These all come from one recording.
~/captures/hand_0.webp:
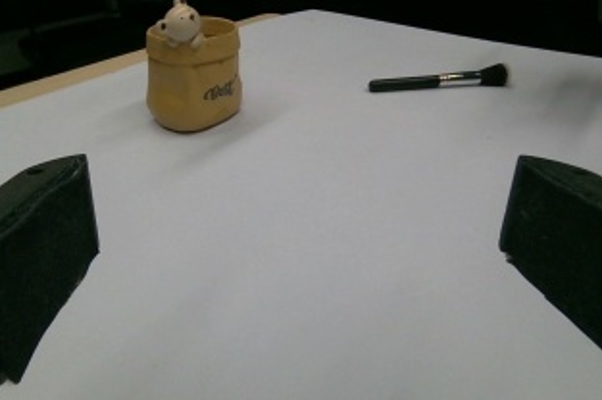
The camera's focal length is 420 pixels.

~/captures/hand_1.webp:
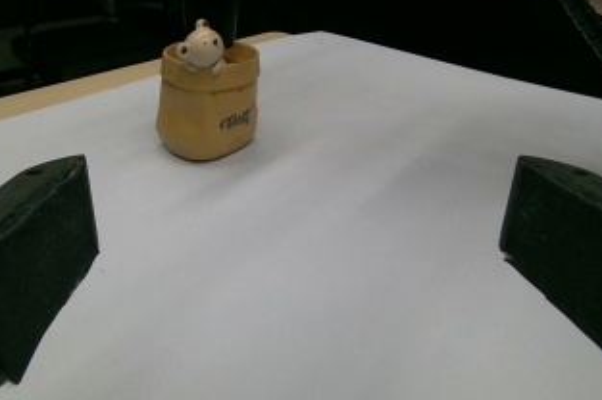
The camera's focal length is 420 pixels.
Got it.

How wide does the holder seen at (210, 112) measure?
7 cm.
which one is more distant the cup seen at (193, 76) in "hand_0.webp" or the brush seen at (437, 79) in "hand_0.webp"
The brush.
